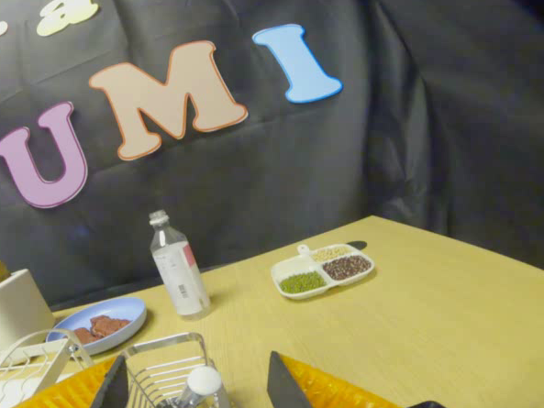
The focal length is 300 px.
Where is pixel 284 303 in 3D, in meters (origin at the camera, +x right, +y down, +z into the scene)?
(0.023, 0.164, 0.416)

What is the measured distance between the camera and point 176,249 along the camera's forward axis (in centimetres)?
42.0

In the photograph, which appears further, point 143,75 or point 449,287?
point 143,75

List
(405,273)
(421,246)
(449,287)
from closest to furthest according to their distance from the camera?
1. (449,287)
2. (405,273)
3. (421,246)

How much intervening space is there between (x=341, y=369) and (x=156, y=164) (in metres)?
0.680

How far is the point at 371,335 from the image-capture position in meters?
0.291

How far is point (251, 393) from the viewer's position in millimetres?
231

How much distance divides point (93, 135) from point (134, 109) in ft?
0.456

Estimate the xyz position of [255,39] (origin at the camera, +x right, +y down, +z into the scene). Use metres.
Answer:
(-0.011, -0.544, 0.744)

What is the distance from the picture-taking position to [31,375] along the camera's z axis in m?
0.267

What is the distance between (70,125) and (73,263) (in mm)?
469

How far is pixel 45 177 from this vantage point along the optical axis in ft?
2.222

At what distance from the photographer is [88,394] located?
0.078 metres

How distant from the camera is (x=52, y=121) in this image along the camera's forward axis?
0.665m

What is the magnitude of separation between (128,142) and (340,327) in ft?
2.274

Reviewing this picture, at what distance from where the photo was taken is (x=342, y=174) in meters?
0.765

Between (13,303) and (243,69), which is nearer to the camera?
(13,303)

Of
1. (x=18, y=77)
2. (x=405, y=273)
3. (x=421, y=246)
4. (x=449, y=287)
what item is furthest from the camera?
(x=18, y=77)

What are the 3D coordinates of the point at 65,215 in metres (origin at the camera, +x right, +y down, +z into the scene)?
(-0.572, 0.019, 0.700)

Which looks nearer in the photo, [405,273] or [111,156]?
[405,273]

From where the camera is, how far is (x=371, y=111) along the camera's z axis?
0.778m

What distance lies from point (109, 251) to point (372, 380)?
754 mm

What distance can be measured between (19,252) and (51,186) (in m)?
0.273
